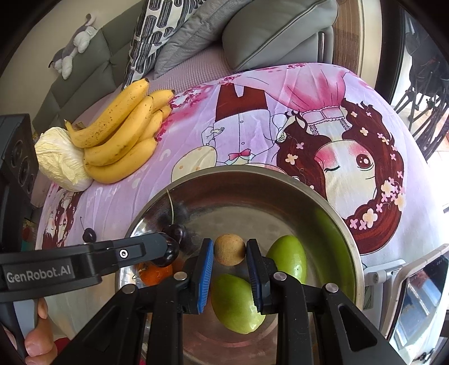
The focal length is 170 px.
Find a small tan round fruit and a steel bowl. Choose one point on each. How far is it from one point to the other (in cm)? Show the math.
Small tan round fruit: pixel (229, 250), depth ~ 11.7 cm
Steel bowl: pixel (322, 222), depth ~ 12.2 cm
Offset across the image ~ 7.7 cm
Depth offset = 12.2 - 11.7 = 0.5 cm
Straight-line distance = sqrt(offset across the image**2 + depth offset**2) = sqrt(7.7**2 + 0.5**2) = 7.7 cm
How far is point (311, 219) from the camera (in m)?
0.13
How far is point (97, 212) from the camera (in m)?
0.25
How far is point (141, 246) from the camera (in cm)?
10.4
